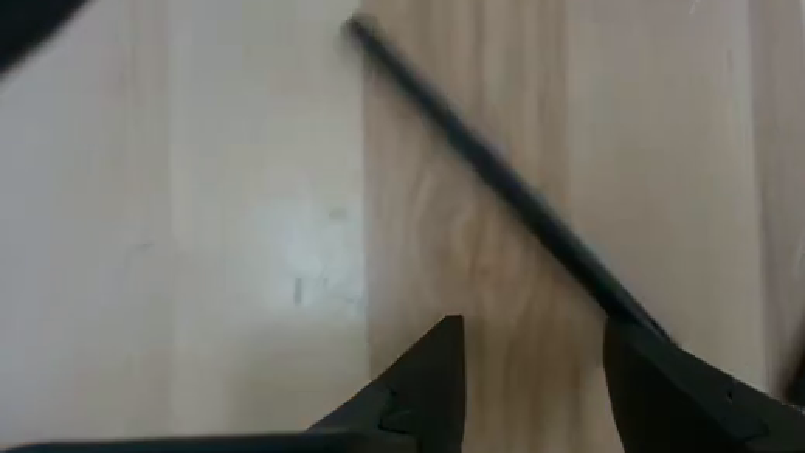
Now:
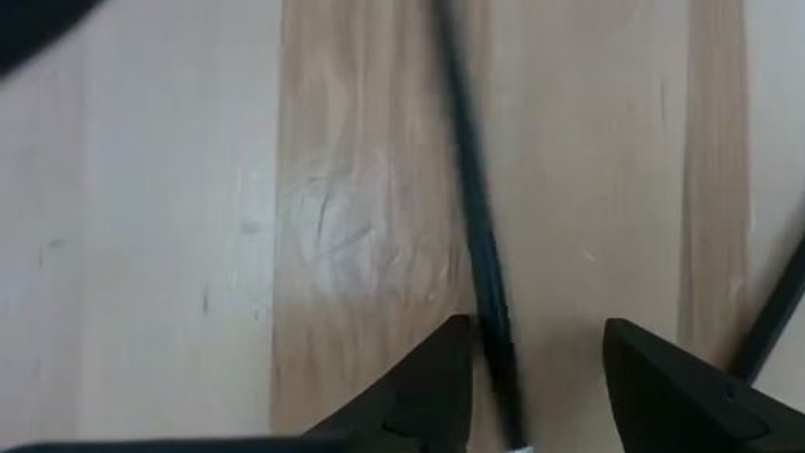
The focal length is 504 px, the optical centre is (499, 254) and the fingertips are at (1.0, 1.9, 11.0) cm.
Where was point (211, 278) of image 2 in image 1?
[303, 270]
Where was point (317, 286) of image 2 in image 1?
[408, 268]
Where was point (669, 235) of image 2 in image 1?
[746, 210]
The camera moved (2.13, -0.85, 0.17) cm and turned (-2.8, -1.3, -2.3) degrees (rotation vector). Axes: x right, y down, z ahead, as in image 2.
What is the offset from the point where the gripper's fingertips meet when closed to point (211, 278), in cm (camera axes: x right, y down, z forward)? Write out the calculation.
Match in image 1: (303, 270)
Lens distortion: small
Corrected for the turn = (303, 270) rotated by (2.8, 1.3, 2.3) degrees = (316, 238)
Disparity in x = 316 − 211 = 105 px
Pixels from centre = 316 − 499 = -183 px
Depth = (focal length × move right − pixels from centre × move ahead) ÷ disparity = (504 × 2.13 − (-183) × 0.17) ÷ 105 = (1073.52 − (-31.11)) ÷ 105 = 1104.63 ÷ 105 = 10.5 cm
Right of the camera = (x − centre x) × depth ÷ focal length = (211 − 499) × 10.5 ÷ 504 = -6.0 cm
Down from the camera = (y − centre y) × depth ÷ focal length = (278 − 254) × 10.5 ÷ 504 = 0.5 cm
From the fingertips = (right, down, depth) − fingertips = (-6.0, 0.5, 10.5) − (1.0, 1.9, 11.0) = (-7.0, -1.4, -0.5) cm
Is that point where the fingertips would close? no
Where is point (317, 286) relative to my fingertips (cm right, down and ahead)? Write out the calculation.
Match in image 1: (408, 268)
Lens distortion: small
Corrected for the turn = (408, 268) rotated by (2.8, 1.3, 2.3) degrees = (420, 240)
Disparity in x = 420 − 317 = 103 px
Pixels from centre = 420 − 499 = -79 px
Depth = (focal length × move right − pixels from centre × move ahead) ÷ disparity = (504 × 2.13 − (-79) × 0.17) ÷ 103 = (1073.52 − (-13.43)) ÷ 103 = 1086.95 ÷ 103 = 10.6 cm
Right of the camera = (x − centre x) × depth ÷ focal length = (317 − 499) × 10.6 ÷ 504 = -3.8 cm
Down from the camera = (y − centre y) × depth ÷ focal length = (286 − 254) × 10.6 ÷ 504 = 0.7 cm
From the fingertips = (right, down, depth) − fingertips = (-3.8, 0.7, 10.6) − (1.0, 1.9, 11.0) = (-4.8, -1.2, -0.4) cm
Is that point where the fingertips would close? maybe
